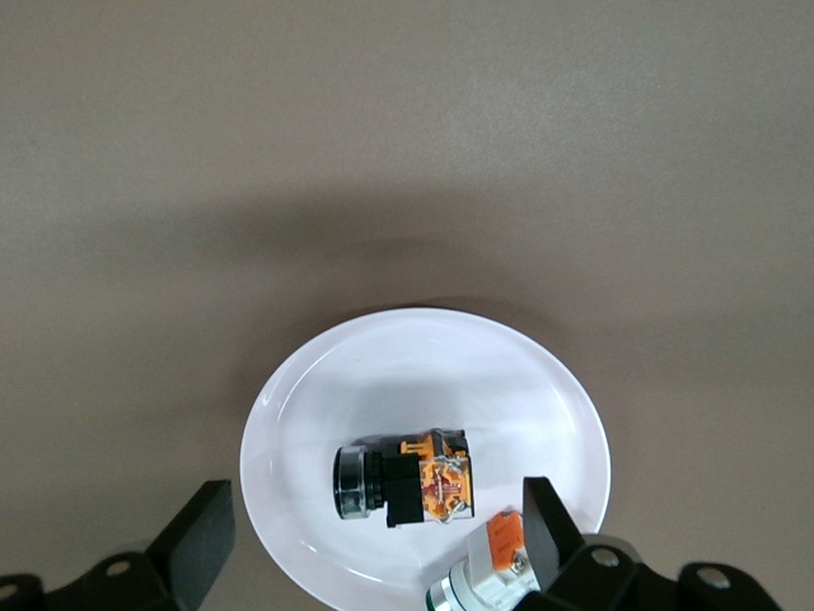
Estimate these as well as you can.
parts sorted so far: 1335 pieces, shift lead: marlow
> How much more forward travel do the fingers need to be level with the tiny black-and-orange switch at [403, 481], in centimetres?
Roughly 7 cm.
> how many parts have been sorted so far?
1335 pieces
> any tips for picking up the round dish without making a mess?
keep it level and lift it slowly so the things on it don't slide off.
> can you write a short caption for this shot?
two little components served up on a shiny white plate.
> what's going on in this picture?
a white plate holding two small part-orange components sits on a plain grey-brown surface, with black gripper fingers at the bottom edge.
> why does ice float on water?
ice is less dense than liquid water because water expands when it freezes.
